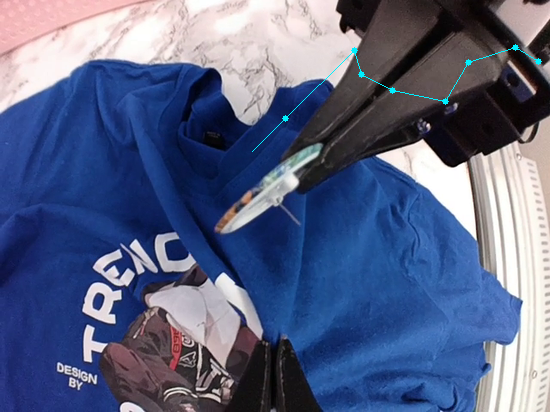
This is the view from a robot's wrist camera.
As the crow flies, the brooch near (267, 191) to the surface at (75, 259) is 18 cm.
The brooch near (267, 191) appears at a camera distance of 8 cm.
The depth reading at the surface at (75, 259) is 18 cm.
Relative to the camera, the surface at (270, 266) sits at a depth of 13 cm.
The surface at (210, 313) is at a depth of 18 cm.
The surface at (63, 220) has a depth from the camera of 19 cm.
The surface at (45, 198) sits 19 cm from the camera.
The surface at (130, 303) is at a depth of 18 cm.
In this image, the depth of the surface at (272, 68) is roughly 26 cm.
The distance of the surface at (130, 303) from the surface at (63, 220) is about 8 cm.
